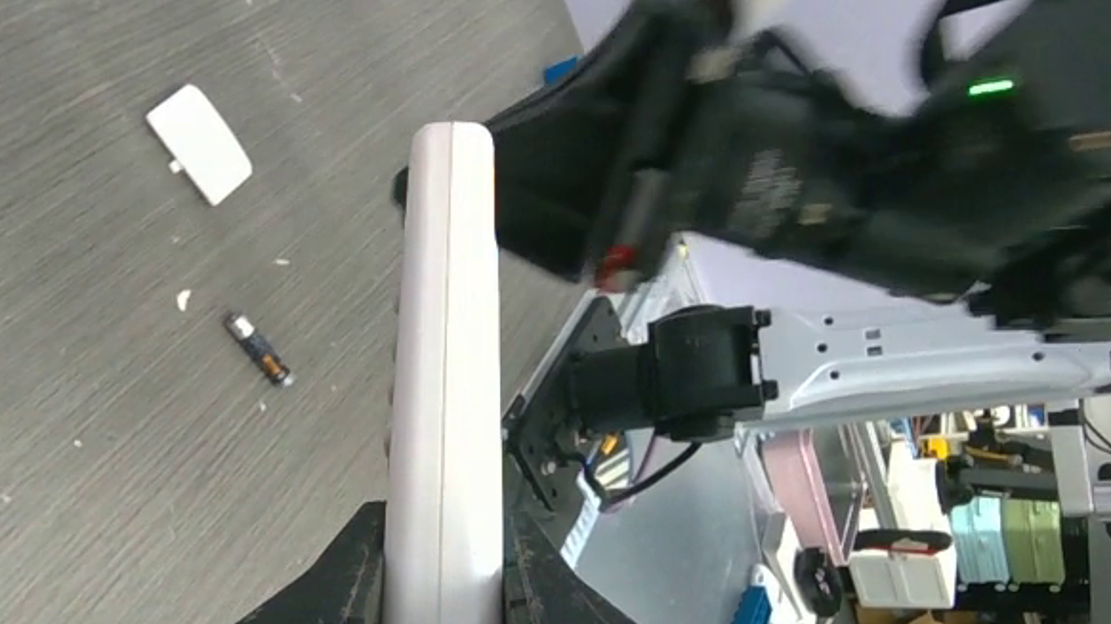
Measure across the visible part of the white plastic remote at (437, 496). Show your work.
Actual size ≈ 1.6 cm
Opposite edges: (388, 496), (501, 496)
Apparent size = 501 - 388 = 113 px
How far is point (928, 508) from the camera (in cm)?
137.8
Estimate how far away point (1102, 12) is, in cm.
20.3
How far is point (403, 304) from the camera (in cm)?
13.7
